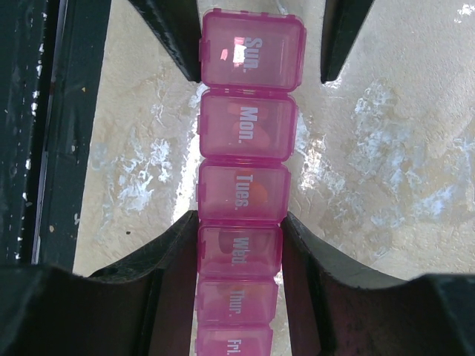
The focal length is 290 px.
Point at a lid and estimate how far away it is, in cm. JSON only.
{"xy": [251, 50], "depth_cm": 11.1}
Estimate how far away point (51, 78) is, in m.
0.204
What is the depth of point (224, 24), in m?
0.109
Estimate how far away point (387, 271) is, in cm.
19.8
